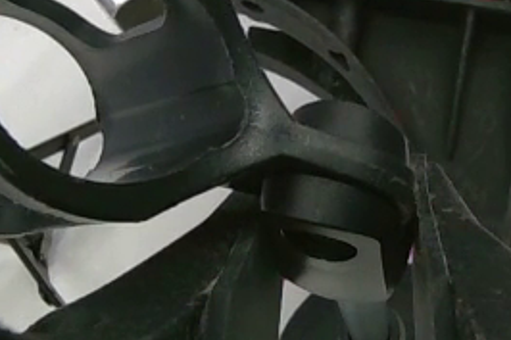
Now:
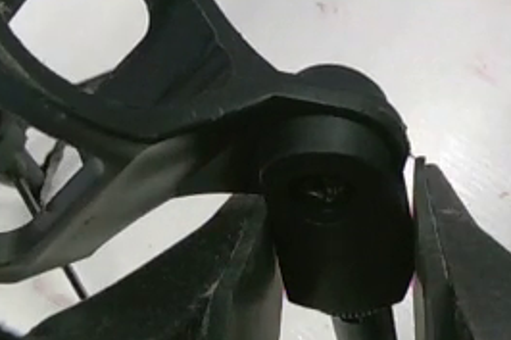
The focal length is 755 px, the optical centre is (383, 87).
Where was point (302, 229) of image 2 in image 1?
moved
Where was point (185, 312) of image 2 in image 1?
on the gripper
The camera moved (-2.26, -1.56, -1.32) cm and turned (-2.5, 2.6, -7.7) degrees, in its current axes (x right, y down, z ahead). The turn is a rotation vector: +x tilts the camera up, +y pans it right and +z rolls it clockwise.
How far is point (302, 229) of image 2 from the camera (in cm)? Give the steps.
In image 1: it moved, so can't triangulate
Depth ≈ 11.2 cm
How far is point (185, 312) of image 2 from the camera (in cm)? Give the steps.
In image 1: it moves with the camera, so can't triangulate
Depth ≈ 7.8 cm
